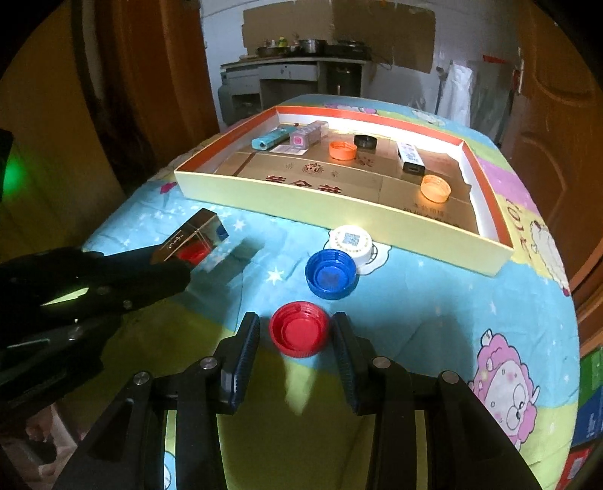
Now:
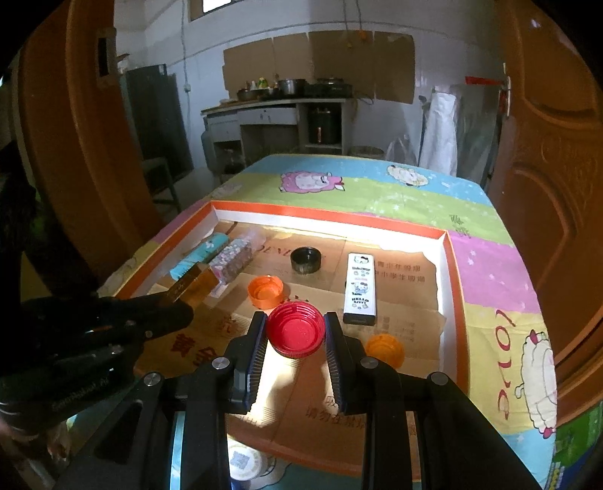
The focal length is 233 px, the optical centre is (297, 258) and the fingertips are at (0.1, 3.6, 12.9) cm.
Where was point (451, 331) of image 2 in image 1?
[478, 192]
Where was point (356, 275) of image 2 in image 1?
[405, 149]
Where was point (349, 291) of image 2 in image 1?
[403, 155]
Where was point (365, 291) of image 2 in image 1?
[414, 156]
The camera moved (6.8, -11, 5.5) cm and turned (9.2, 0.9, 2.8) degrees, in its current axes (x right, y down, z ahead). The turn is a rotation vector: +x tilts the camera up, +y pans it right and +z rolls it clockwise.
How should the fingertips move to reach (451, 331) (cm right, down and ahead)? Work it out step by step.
Match in image 1: (478, 192)
Lens distortion: too large to triangulate
Depth by eye ≈ 14.7 cm
Right of the camera ≈ 12.1 cm
Down from the camera ≈ 5.8 cm
From the fingertips = (right, down, depth) − fingertips = (12.1, 5.8, 14.7) − (0.1, 3.6, 12.9) = (12.0, 2.2, 1.8) cm
Between the fingers? no
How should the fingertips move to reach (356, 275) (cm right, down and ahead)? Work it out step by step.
Match in image 1: (405, 149)
Lens distortion: too large to triangulate
Depth by eye ≈ 19.9 cm
Right of the camera ≈ 5.2 cm
Down from the camera ≈ 1.5 cm
From the fingertips = (right, down, depth) − fingertips = (5.2, 1.5, 19.9) − (0.1, 3.6, 12.9) = (5.1, -2.1, 7.0) cm
Between the fingers? no
